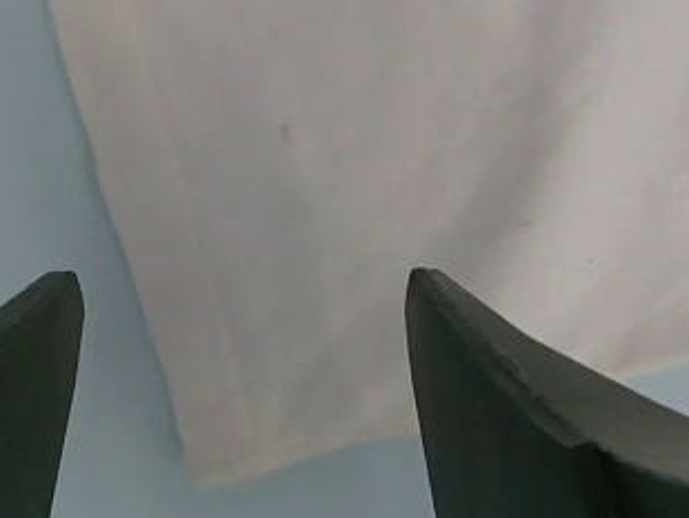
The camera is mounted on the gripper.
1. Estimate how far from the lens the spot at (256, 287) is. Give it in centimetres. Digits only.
21.5
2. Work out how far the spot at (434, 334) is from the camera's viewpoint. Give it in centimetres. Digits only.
13.6
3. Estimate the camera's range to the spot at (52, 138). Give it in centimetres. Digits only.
22.3
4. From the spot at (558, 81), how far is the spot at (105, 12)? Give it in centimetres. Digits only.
11.5
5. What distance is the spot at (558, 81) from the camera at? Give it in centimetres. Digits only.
20.0
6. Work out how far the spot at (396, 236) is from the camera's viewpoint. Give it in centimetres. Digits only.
20.8
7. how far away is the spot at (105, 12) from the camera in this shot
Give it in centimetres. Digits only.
21.5
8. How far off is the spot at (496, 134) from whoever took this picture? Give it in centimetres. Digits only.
20.3
